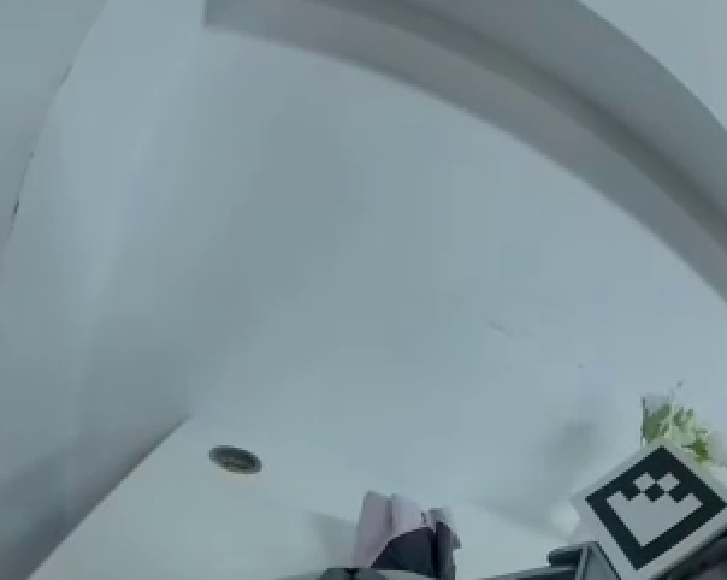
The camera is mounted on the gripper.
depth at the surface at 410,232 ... 527 millimetres
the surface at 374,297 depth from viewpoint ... 517 millimetres
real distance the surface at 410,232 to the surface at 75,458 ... 634 millimetres
